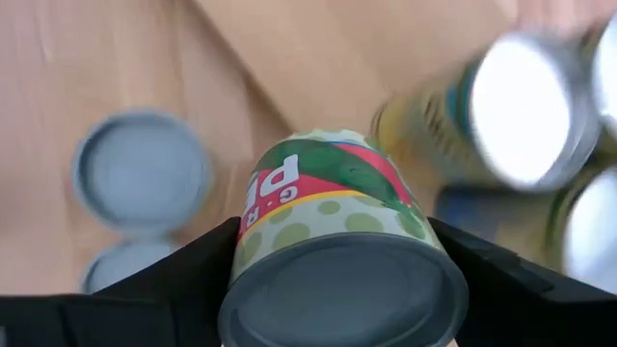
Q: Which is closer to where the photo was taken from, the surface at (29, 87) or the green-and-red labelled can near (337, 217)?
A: Comparing the surface at (29, 87) with the green-and-red labelled can near (337, 217), the nearer to the camera is the green-and-red labelled can near (337, 217).
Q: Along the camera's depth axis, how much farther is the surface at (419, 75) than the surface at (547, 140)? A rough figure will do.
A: From the camera, the surface at (419, 75) is more distant than the surface at (547, 140) by 98 millimetres.
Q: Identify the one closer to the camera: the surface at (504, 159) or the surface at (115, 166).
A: In the comparison between the surface at (504, 159) and the surface at (115, 166), the closer to the camera is the surface at (504, 159).
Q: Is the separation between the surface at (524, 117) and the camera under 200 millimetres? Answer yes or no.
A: yes
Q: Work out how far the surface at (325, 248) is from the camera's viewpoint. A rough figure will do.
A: From where the picture was taken, the surface at (325, 248) is about 65 millimetres away.
